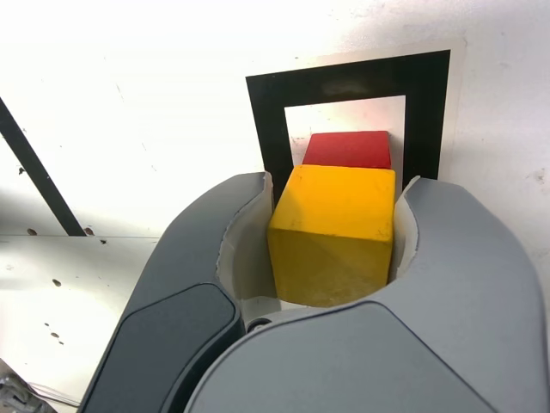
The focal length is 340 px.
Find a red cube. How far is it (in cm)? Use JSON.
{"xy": [354, 150], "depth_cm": 16.0}
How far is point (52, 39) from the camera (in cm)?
18.8
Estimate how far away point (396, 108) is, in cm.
16.8
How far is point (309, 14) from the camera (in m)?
0.153
